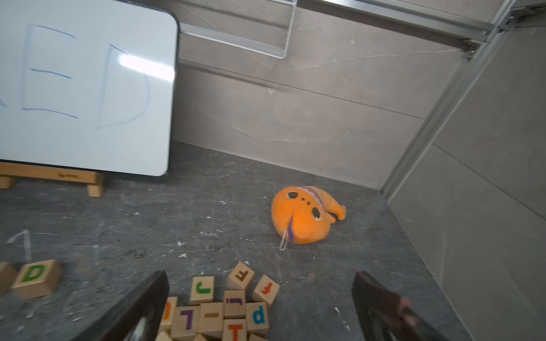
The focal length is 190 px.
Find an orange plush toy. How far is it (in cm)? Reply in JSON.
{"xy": [302, 206], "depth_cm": 35.8}
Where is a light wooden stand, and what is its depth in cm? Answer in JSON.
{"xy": [84, 175], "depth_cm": 34.9}
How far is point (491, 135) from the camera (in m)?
0.410
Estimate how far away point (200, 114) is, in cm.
57.9
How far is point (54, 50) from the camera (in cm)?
33.1
